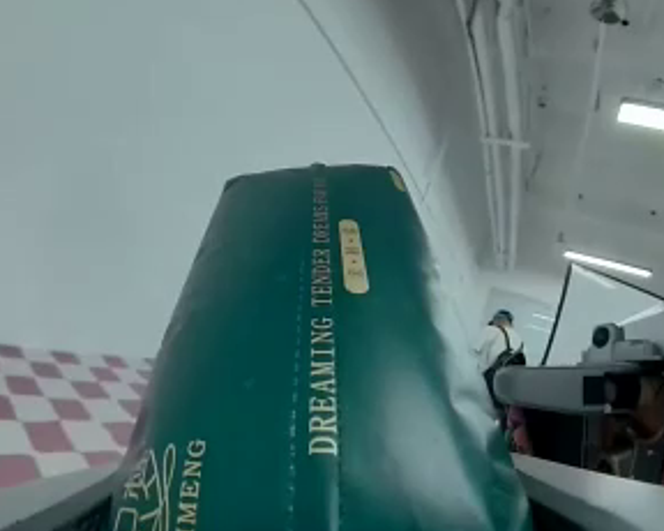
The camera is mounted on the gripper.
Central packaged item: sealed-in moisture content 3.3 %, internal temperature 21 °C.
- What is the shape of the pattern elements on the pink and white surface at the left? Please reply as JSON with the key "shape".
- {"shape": "square"}
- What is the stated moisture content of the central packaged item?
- 3.3 %
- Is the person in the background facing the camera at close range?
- No, they are not.
- how far away is the spot at (566, 148) from the packet at (317, 398)
- about 4.631 meters
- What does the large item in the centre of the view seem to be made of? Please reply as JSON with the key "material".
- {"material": "flexible plastic or foil-like film"}
